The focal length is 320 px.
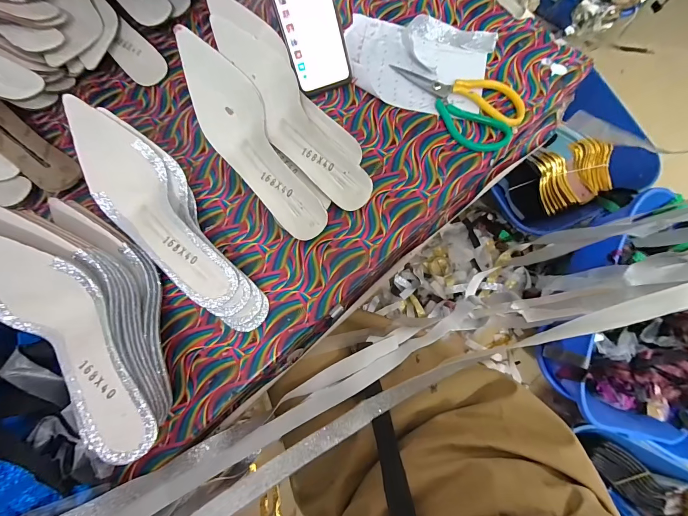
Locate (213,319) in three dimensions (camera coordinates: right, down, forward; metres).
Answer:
(-0.156, 0.074, 0.378)

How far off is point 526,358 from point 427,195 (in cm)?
86.9

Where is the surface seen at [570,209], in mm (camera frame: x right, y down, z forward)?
(742, -161, 1034)

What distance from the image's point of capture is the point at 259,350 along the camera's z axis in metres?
0.372

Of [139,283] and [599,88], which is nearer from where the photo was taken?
[139,283]

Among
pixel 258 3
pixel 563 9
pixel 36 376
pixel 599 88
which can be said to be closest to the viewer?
pixel 36 376

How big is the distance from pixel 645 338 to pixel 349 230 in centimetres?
87.7

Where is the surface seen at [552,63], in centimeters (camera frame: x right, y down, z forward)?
(29.9, -28.0, 45.2)

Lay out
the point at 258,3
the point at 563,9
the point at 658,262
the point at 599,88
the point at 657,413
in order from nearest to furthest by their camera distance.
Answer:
1. the point at 658,262
2. the point at 258,3
3. the point at 657,413
4. the point at 599,88
5. the point at 563,9

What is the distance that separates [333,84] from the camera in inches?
17.31

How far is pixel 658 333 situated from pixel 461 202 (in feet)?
2.427

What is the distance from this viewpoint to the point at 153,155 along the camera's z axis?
0.362 meters

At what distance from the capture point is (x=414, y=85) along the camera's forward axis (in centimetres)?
44.6

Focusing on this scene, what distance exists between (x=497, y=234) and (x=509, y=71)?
2.315 ft

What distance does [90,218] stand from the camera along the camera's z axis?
0.353 metres

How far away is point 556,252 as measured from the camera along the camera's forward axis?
575mm

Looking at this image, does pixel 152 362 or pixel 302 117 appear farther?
pixel 302 117

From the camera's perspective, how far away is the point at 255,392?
440mm

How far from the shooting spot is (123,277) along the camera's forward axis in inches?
13.59

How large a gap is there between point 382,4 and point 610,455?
115.7cm

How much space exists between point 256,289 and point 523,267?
96.7cm

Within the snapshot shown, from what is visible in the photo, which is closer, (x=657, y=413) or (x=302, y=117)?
(x=302, y=117)

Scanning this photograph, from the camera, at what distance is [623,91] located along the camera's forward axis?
1.379m
